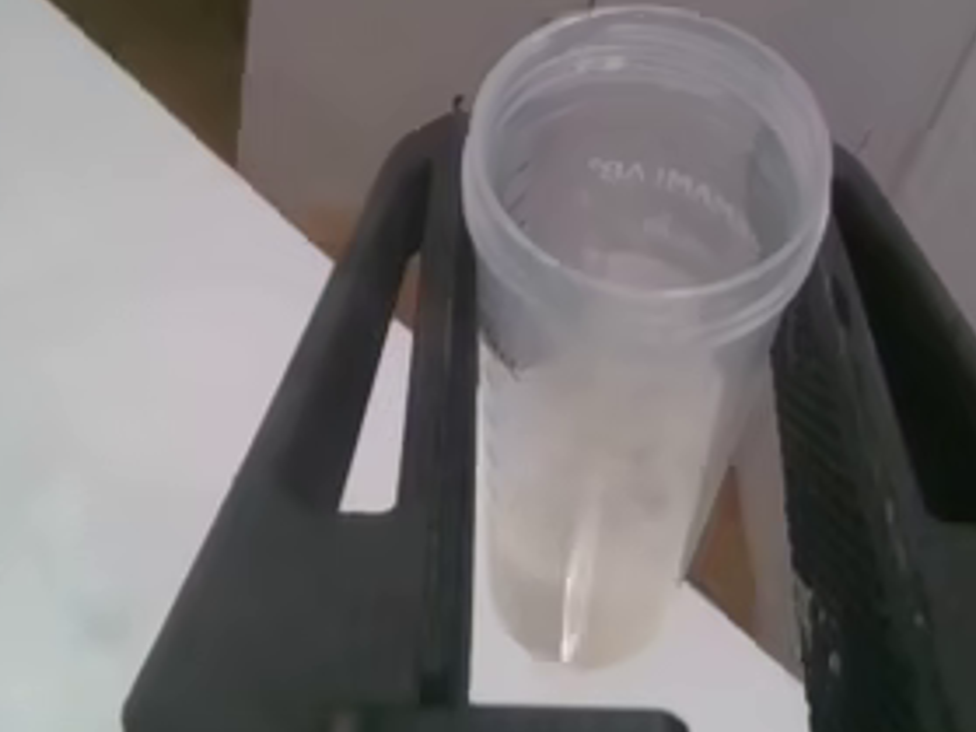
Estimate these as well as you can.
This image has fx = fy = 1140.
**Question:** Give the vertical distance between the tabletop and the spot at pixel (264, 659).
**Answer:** About 11.6 inches

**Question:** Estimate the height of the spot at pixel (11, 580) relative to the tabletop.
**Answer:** About 0.0 inches

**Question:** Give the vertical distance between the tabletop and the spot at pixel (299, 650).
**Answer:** About 11.6 inches

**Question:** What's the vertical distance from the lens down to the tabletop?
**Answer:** About 14.2 inches

